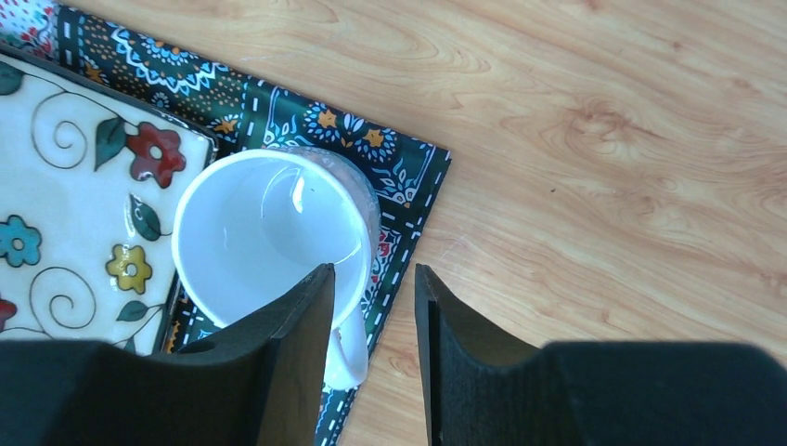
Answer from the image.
Is the square flowered plate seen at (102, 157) less than 10 in from where the fingers end?
=> yes
Is the white ceramic mug inside 7.7 in of the manipulator's finger tips?
=> yes
How far must the fingertips go to be at the colourful tile-patterned cloth placemat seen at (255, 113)? Use inches. Tell me briefly.
=> About 5.7 in.
